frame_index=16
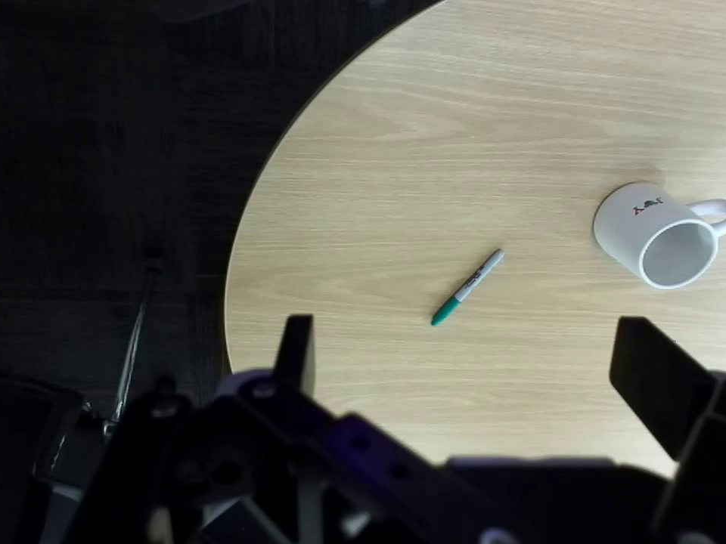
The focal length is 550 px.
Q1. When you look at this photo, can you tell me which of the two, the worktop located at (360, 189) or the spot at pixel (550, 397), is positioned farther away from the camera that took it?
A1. the spot at pixel (550, 397)

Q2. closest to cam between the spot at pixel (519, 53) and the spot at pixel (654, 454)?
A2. The spot at pixel (519, 53) is closer to the camera.

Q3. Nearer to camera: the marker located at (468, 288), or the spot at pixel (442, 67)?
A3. Should be the spot at pixel (442, 67).

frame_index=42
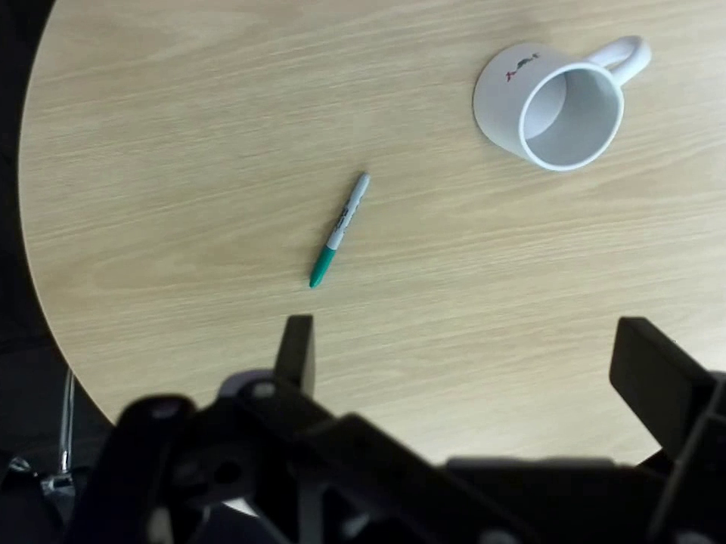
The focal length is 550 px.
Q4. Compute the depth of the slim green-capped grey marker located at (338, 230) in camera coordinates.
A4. Approximately 557mm.

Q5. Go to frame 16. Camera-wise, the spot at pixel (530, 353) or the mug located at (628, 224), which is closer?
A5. The mug located at (628, 224).

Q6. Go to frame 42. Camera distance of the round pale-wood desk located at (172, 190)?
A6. 526mm or so.

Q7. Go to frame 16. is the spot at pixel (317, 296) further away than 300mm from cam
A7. Yes.

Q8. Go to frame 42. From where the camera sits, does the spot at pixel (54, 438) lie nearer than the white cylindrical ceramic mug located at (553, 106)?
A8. No.

